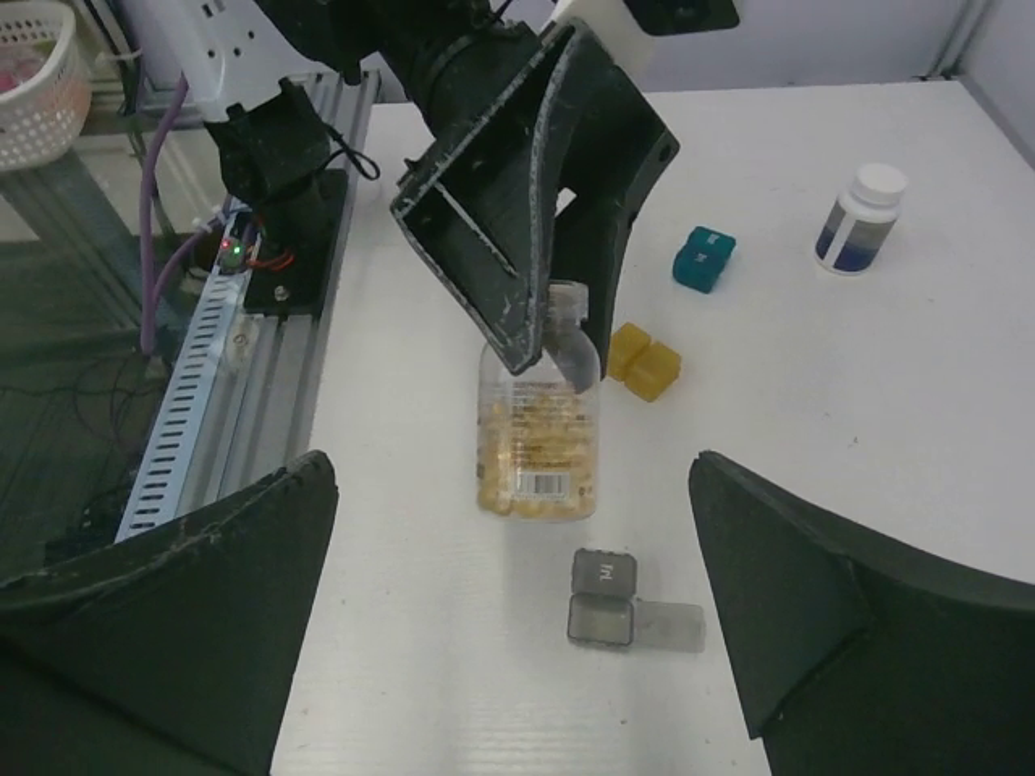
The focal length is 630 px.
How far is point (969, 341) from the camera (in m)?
0.518
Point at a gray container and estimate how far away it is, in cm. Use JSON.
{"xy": [607, 598], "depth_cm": 38.2}
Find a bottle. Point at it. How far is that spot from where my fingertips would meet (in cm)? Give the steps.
Where the fingertips would meet: at (513, 467), depth ≈ 14.9 cm
Bottle: at (539, 437), depth ≈ 24.3 cm
Ahead = object depth - fingertip depth = 24.3 - 14.9 = 9.4 cm
Right of the fingertips ≈ 0.9 cm
Down from the fingertips ≈ 0.0 cm
Straight-line distance = √(ahead² + right² + down²) = √(9.4² + 0.9² + 0.0²) = 9.4 cm
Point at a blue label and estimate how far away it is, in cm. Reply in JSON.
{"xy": [857, 251], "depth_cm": 54.5}
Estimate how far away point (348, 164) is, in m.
0.682
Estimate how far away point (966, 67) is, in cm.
77.8
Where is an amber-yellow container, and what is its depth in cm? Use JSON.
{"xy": [644, 359], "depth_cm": 48.8}
